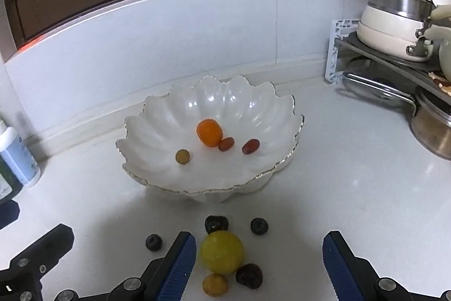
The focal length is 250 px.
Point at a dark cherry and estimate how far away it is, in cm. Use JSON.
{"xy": [249, 276], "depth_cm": 24.1}
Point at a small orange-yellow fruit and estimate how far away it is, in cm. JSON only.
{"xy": [214, 285], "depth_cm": 23.3}
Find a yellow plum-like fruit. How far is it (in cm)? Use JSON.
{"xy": [223, 251], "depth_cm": 24.0}
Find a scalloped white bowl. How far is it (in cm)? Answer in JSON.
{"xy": [160, 133], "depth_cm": 41.2}
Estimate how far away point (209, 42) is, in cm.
44.8
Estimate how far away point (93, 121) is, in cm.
43.2
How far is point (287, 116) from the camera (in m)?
0.39
